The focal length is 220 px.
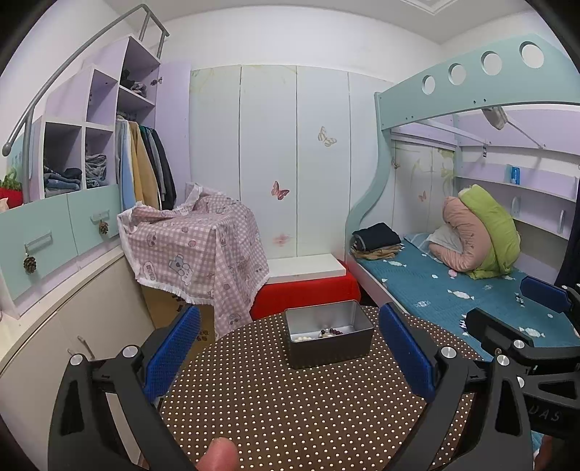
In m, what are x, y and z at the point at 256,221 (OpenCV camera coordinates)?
(-0.255, -0.155, 1.598)

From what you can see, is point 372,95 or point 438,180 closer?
point 372,95

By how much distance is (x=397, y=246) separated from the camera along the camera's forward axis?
1.51m

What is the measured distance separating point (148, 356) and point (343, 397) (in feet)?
1.03

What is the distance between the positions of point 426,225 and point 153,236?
81.31 inches

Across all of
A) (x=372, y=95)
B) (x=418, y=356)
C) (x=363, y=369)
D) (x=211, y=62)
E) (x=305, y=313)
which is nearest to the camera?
(x=418, y=356)

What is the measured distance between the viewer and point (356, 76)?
4.403 ft

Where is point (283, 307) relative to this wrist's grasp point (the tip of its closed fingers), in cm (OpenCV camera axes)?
(-5.3, 37.7, 126.9)

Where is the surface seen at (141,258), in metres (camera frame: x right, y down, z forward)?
(-0.640, 0.067, 0.806)

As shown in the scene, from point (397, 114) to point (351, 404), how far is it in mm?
1571

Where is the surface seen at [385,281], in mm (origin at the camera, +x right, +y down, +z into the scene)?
(538, 220, 1191)

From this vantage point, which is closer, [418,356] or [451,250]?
[418,356]

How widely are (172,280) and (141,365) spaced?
0.89 meters

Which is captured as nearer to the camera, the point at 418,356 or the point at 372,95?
the point at 418,356

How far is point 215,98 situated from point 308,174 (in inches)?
35.07

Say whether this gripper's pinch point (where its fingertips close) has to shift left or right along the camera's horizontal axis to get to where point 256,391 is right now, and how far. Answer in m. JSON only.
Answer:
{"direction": "left", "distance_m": 0.055}

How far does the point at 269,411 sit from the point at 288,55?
1917mm

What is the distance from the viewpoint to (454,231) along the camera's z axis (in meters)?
1.29

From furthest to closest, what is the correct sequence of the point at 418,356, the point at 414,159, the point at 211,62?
the point at 414,159 → the point at 211,62 → the point at 418,356

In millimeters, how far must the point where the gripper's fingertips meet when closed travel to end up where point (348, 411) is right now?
254

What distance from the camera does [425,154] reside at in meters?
1.58

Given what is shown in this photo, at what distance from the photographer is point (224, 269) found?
831 mm

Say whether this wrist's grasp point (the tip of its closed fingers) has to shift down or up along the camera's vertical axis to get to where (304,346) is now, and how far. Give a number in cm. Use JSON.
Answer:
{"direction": "down", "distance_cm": 12.7}

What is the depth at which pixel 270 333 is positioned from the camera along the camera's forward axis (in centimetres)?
43.7

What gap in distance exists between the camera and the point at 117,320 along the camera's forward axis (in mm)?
666

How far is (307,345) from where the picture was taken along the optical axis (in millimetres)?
326

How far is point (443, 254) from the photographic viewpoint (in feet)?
4.35
